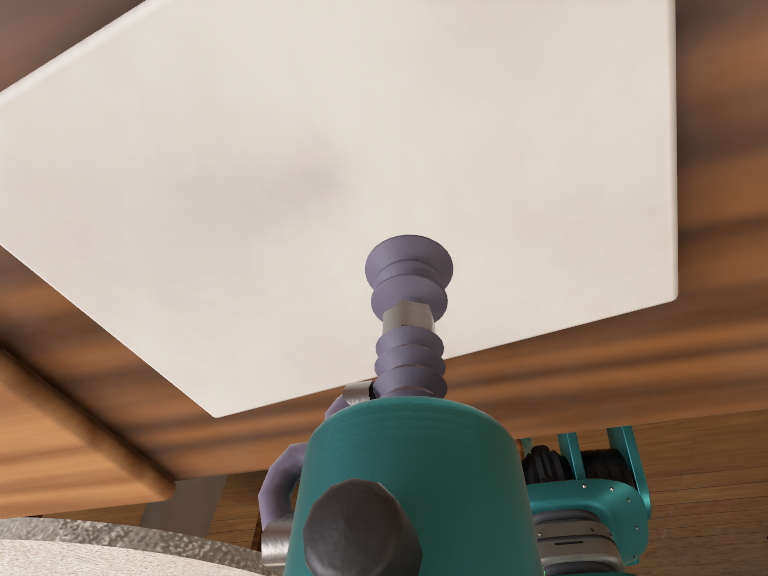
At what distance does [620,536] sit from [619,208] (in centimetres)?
65.2

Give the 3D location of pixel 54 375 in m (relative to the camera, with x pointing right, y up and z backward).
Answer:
(-0.214, -0.057, -0.286)

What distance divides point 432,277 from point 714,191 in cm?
15.3

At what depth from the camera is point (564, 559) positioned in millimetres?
557

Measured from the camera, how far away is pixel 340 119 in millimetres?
157

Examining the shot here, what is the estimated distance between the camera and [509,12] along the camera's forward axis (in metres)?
0.134

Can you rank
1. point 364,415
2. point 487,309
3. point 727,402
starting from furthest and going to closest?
point 727,402
point 487,309
point 364,415

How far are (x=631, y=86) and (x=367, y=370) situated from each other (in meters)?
0.181

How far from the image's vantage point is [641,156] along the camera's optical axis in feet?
0.537

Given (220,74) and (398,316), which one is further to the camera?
(220,74)

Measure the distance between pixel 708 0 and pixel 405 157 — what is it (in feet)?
0.359

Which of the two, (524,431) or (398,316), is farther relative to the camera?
(524,431)

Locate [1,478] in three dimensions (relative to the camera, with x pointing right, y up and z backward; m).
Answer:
(-0.302, -0.150, -0.347)

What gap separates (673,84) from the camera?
147 millimetres

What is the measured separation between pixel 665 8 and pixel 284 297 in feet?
0.593

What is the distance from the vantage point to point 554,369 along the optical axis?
26.9 centimetres

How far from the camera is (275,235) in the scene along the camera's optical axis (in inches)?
7.53

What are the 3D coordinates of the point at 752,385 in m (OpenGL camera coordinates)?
(0.231, -0.061, -0.275)

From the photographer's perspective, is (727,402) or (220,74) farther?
(727,402)

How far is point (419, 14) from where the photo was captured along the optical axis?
0.444ft

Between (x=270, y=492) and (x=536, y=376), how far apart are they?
22.4 centimetres

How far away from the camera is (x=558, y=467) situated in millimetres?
695

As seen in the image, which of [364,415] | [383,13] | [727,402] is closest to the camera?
[364,415]
